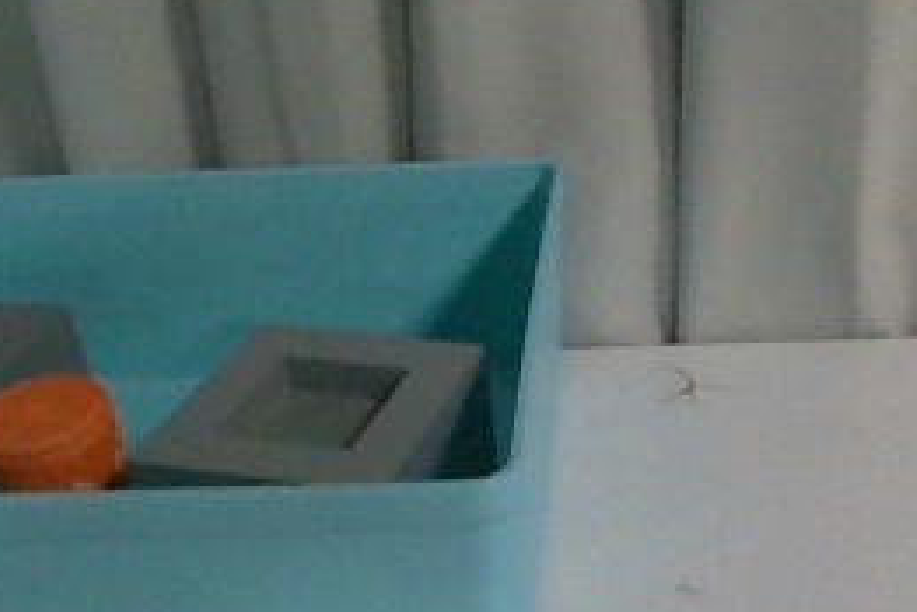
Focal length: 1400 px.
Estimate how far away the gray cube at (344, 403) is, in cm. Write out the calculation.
Actual size: about 9.5 cm
Opposite edges: (182, 406), (465, 401)
Apparent size = sqrt((465 - 182)^2 + (406 - 401)^2) = 283 px
Depth = focal length * actual size / apparent size = 1400 * 9.5 / 283 = 47.0 cm
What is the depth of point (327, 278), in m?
0.61
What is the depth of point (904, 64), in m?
0.58
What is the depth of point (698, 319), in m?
0.66
